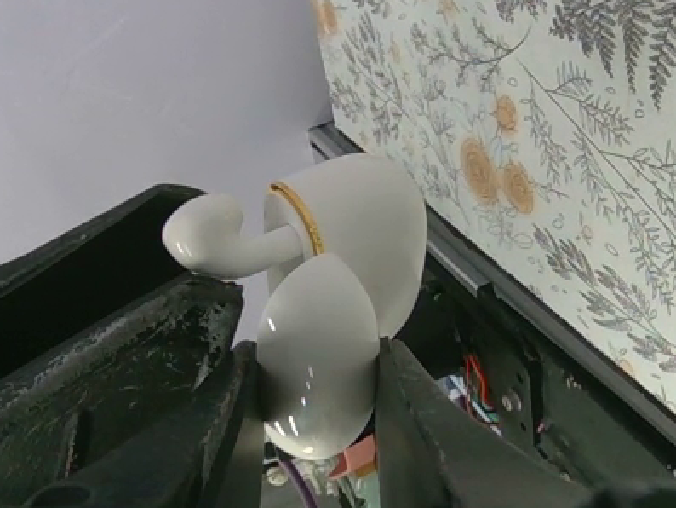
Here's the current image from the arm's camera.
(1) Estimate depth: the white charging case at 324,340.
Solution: 126 mm
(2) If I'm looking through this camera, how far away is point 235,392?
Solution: 110 mm
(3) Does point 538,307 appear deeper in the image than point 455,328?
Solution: no
